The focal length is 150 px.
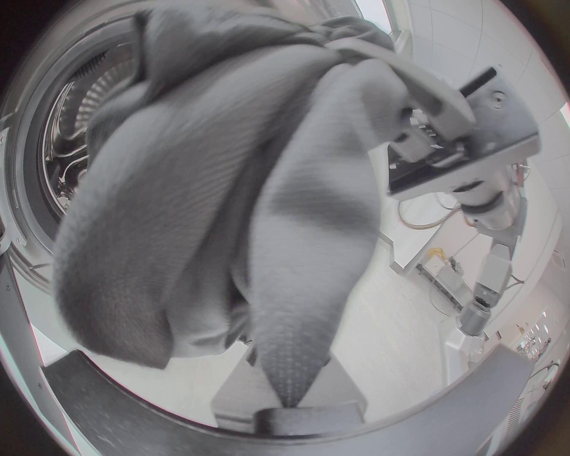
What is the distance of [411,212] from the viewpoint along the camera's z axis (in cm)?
180.9

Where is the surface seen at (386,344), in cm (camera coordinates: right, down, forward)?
(54.3, 62.4, 60.1)

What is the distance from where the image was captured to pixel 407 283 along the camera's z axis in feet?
4.28

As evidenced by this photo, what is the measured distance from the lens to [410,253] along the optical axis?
1.34m

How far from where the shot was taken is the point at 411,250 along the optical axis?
1330mm

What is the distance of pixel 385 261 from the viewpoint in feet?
5.15

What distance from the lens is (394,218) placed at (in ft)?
6.55

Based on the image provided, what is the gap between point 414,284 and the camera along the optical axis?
136.0cm

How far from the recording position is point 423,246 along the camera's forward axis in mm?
1226

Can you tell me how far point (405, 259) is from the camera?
137.9cm

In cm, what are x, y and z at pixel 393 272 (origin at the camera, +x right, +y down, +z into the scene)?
(118.3, 47.9, 141.8)
